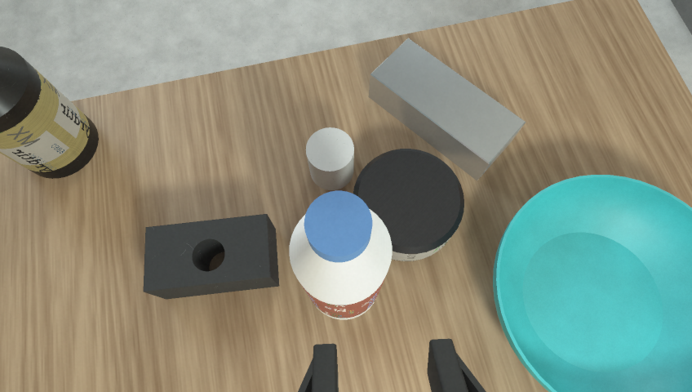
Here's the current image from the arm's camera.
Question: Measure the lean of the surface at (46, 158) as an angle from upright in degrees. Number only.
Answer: 0

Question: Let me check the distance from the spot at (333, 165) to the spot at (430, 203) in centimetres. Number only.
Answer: 7.9

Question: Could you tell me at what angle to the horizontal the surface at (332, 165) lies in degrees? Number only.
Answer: 0

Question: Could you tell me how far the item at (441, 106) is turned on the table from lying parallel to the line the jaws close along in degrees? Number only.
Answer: 45

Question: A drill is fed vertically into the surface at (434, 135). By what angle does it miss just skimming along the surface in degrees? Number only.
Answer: 0

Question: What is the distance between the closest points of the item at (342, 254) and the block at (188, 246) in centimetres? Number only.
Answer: 2.2

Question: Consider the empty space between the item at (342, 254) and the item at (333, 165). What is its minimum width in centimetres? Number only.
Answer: 5.0

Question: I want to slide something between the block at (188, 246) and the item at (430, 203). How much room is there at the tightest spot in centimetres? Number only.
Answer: 6.4

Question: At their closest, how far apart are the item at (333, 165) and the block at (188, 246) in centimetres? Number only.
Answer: 5.1

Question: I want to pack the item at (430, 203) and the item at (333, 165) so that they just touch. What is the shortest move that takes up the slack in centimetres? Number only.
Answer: 0.9

